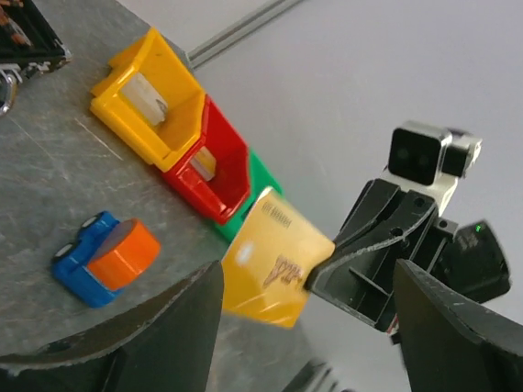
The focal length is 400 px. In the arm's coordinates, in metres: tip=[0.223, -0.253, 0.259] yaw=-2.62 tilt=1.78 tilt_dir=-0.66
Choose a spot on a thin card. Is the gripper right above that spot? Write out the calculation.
Thin card: at (279, 248)
Where the gripper would land: left of the picture
Offset right in the picture ≈ 0.008 m
Offset up in the picture ≈ 0.047 m
Picture right, in the arm's axes = (cos(yaw), sin(yaw)) = (cos(-2.62), sin(-2.62)) = (-0.867, -0.498)
Picture up, in the arm's axes = (-sin(yaw), cos(yaw)) = (0.498, -0.867)
Move = offset right · picture right + offset up · picture up = 0.008 · (-0.867, -0.498) + 0.047 · (0.498, -0.867) = (0.016, -0.045) m
New position = tip + move = (0.223, -0.253) + (0.016, -0.045) = (0.239, -0.298) m
Length of the move = √(0.016² + (-0.045)²) = 0.048 m
Lined up (within 0.02 m)? 0.048 ≥ 0.02, so no
